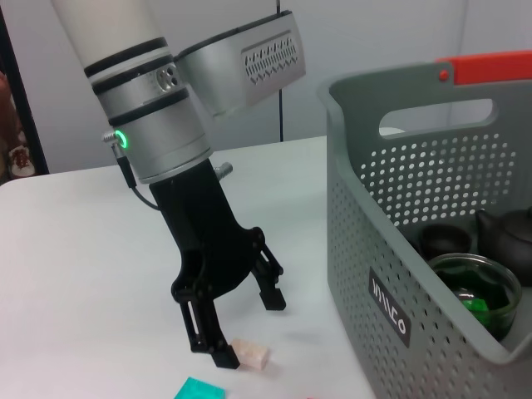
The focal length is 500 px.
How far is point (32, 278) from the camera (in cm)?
51.5
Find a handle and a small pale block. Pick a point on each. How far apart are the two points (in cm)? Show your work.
Handle: pixel (512, 66), depth ~ 44.8 cm
Small pale block: pixel (253, 355), depth ~ 41.0 cm
Offset across the image ~ 33.3 cm
Depth offset = 44.8 - 41.0 = 3.8 cm
Total distance = sqrt(offset across the image**2 + depth offset**2) = sqrt(33.3**2 + 3.8**2) = 33.5 cm
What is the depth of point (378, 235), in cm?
31.1
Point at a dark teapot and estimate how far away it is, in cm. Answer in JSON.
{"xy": [504, 236], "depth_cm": 46.8}
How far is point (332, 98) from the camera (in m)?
0.365
